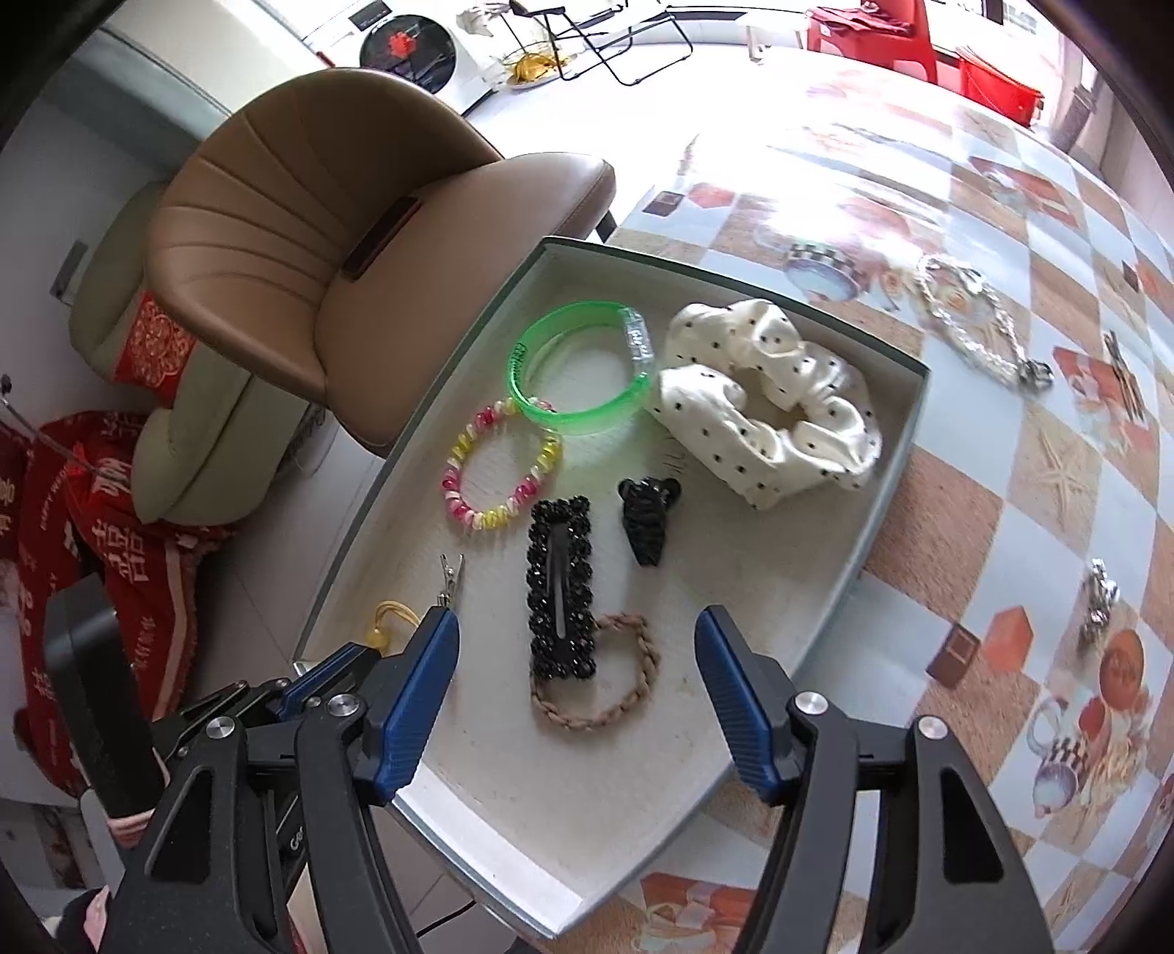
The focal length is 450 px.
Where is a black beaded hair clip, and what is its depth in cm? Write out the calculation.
Location: (560, 647)
Edge pixels: (556, 500), (564, 678)
Size in pixels = √((564 − 556)² + (678 − 500)²) = 178 px
Real size ≈ 7.9 cm
Distance = focal length × real size / size in pixels = 450 × 7.9 / 178 = 20.0 cm
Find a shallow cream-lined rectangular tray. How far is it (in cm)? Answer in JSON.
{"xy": [544, 816], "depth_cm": 17.8}
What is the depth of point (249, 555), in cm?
124.0
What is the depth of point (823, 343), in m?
0.162
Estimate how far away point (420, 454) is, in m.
0.233
